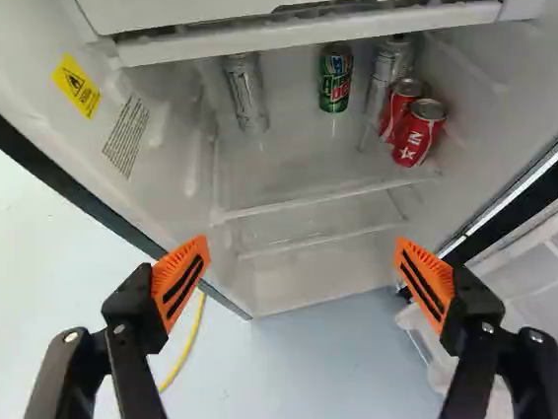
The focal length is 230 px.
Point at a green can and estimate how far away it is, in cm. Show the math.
Position in the image: (335, 77)
Endpoints: (318, 78), (351, 78)
Span in pixels = 351 - 318 = 33 px
Real span ≈ 6.4 cm
Depth = focal length × real span / span in pixels = 230 × 6.4 / 33 = 44.6 cm
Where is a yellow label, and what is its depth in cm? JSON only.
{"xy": [77, 85], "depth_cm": 14.8}
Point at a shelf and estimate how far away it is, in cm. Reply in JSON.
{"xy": [283, 159], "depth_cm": 62.2}
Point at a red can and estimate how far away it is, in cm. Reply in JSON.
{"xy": [398, 108], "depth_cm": 39.4}
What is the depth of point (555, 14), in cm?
20.5
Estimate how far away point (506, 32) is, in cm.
25.2
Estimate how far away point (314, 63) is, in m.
0.474
